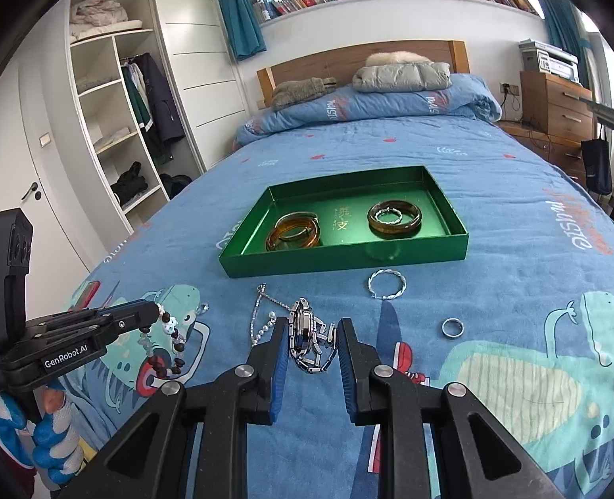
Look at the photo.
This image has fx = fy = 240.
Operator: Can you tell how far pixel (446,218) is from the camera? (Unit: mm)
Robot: 288
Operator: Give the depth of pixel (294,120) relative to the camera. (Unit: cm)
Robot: 128.1
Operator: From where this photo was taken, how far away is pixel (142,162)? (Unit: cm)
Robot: 116.4
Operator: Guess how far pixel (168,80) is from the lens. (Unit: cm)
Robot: 111.2
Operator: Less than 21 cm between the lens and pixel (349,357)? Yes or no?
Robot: Yes.
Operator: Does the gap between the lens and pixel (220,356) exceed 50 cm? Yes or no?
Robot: No.
